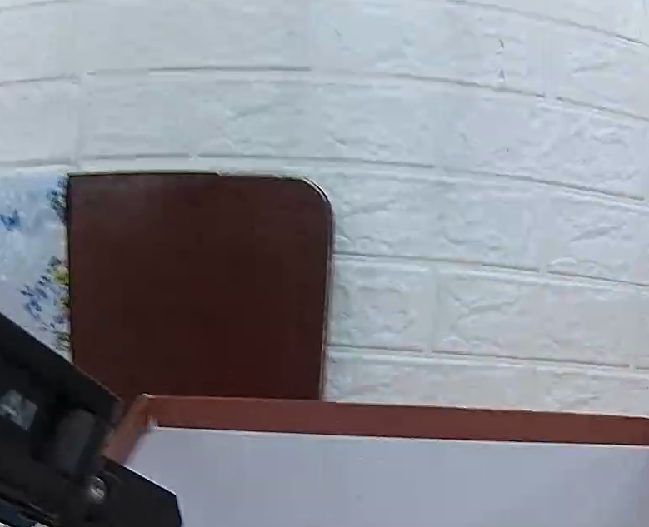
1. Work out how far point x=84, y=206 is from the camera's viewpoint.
18.4 inches
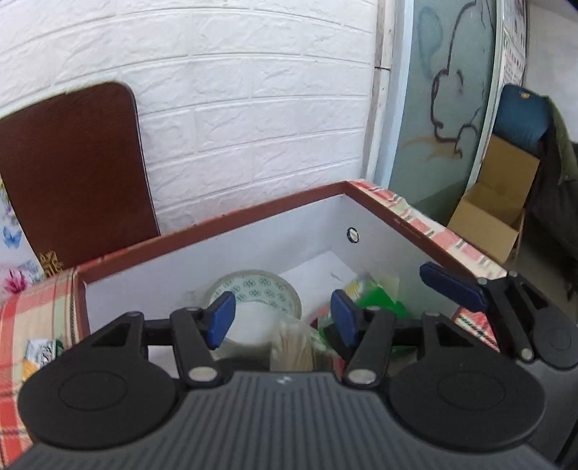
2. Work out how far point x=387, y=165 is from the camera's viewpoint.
24.3 inches
